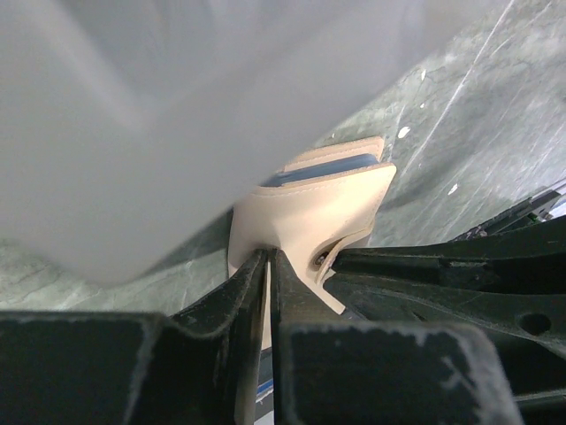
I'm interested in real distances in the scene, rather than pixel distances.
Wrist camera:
What distance is there between the spot at (340, 35) and the spot at (233, 42)? A rough figure will do. Reply in plain English.
Answer: It comes to 4 centimeters.
which one is more distant the spot at (340, 35) or the spot at (560, 209)
Reply in plain English.
Answer: The spot at (560, 209) is the farther one.
How far away does the spot at (233, 42) sit from the point where this was shot? A rough figure will do. Reply in plain English.
Answer: Looks like 10 centimeters.
For the spot at (14, 258) and the spot at (314, 219), whose distance to the camera is larger? Reply in plain English.
Answer: Farther: the spot at (314, 219)
Between the spot at (356, 130) and the spot at (479, 397), which is at greater depth? Reply in plain English.
Answer: The spot at (356, 130), by depth.
Calculate the distance from the spot at (479, 397) to the spot at (14, 258). A rough figure will do. Reply in plain English.
Answer: Best guess: 12 centimeters.
What is the Euclidean distance between the spot at (560, 209) and the spot at (356, 130)? A rough figure will do. Reply in plain English.
Answer: Around 51 centimeters, point to point.
